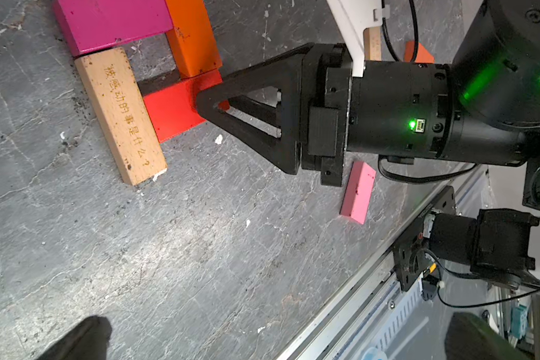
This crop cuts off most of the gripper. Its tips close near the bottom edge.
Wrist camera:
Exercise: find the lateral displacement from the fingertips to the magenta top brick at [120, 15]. 9.3 cm to the left
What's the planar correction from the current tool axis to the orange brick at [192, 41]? 5.9 cm to the left, 3.8 cm up
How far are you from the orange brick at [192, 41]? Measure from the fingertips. 19.2 cm
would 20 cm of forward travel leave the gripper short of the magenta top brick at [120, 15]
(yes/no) no
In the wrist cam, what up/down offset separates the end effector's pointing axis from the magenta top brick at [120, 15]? 5.7 cm up
